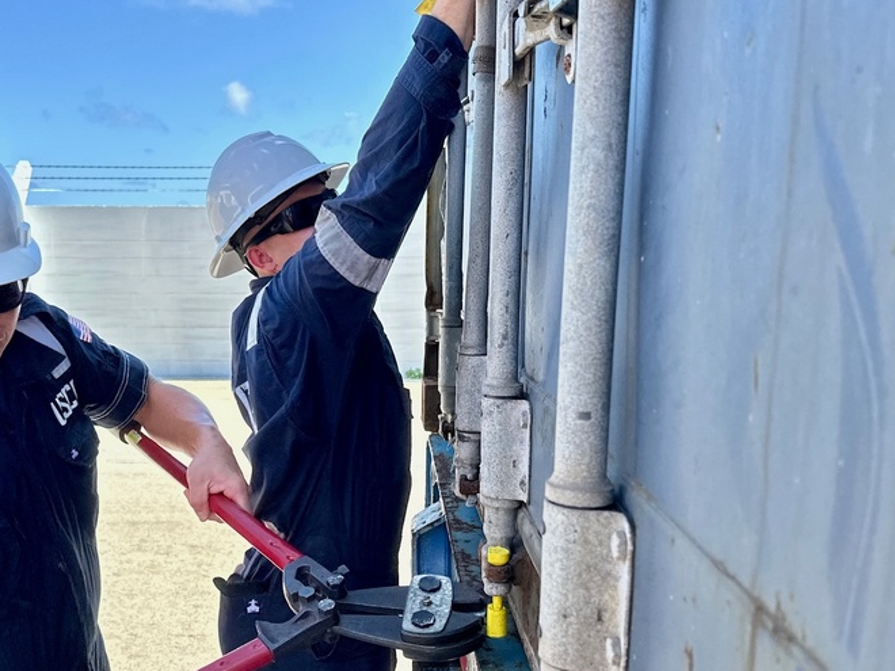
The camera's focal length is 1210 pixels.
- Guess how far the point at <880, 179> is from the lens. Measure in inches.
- Depth: 24.5 in.
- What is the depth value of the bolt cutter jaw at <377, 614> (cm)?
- It's roughly 134.7 cm from the lens.
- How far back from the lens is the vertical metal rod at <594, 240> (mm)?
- 862 mm from the camera.
